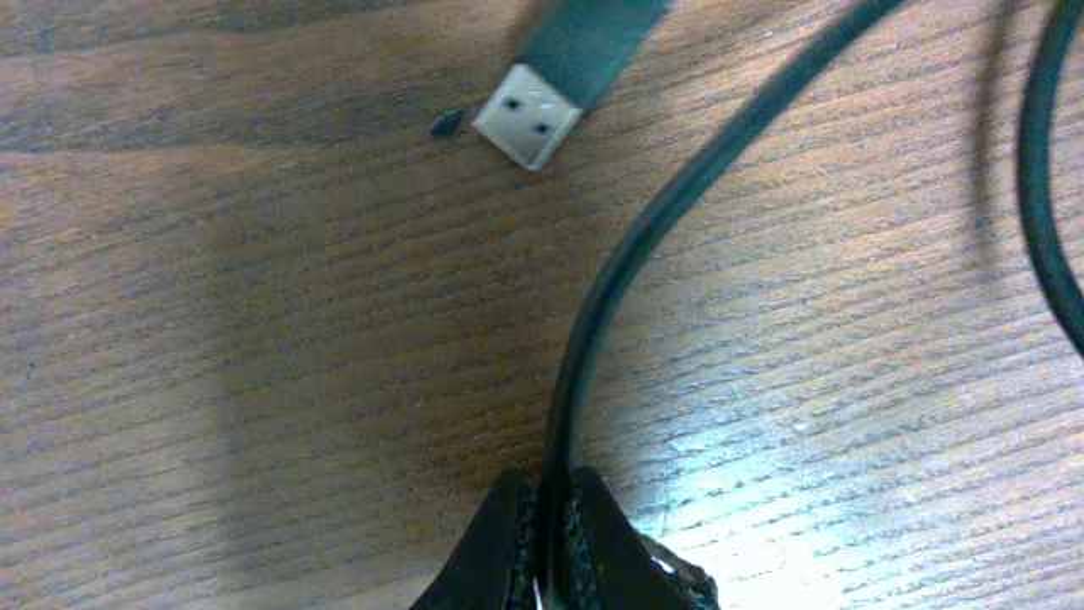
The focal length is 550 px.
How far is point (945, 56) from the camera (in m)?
0.10
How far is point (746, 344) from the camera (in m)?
0.10
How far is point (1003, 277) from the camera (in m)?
0.10
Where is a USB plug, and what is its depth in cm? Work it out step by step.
Location: (525, 121)
Endpoints: (495, 92), (558, 143)
Size in pixels = √((558 − 495)² + (143 − 92)²) = 81 px
Actual size ≈ 1.4 cm
Distance = focal length × actual size / size in pixels = 550 × 1.4 / 81 = 9.5 cm
